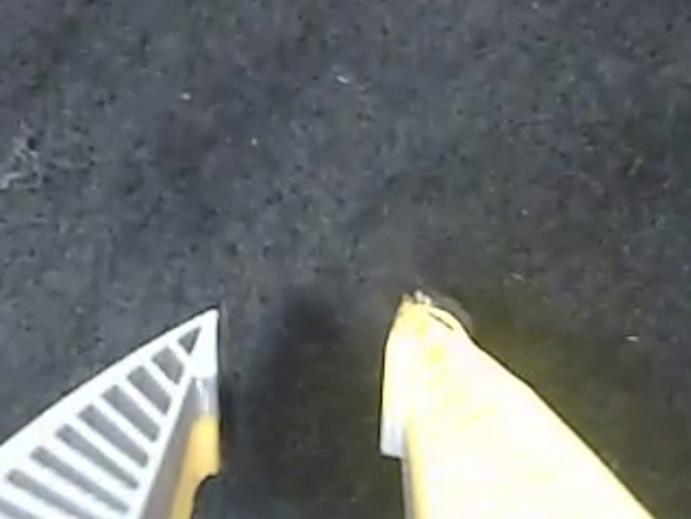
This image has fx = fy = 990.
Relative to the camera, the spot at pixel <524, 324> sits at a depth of 0.134 meters.
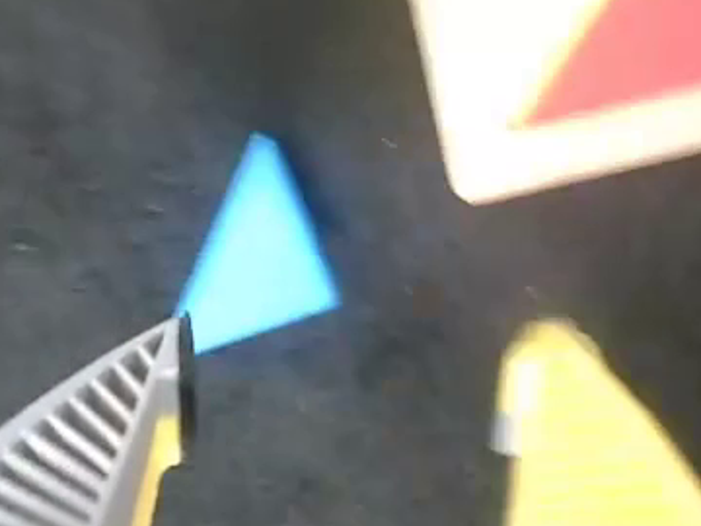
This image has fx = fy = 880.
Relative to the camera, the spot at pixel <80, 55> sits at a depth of 0.154 meters.
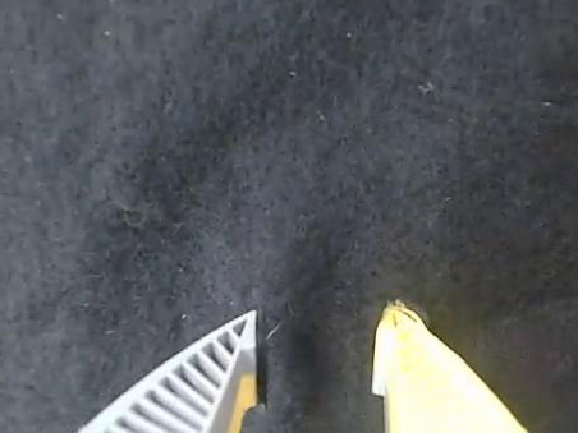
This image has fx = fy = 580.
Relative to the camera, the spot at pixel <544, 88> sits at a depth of 0.122 meters.
